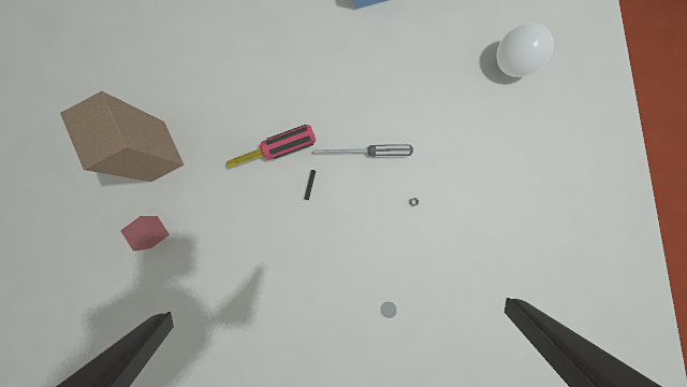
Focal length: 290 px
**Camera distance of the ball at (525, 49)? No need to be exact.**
32 centimeters.

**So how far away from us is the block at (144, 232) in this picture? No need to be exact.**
35 centimeters.

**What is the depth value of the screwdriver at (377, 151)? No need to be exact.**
36 centimeters.

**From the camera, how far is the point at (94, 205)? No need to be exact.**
39 centimeters.

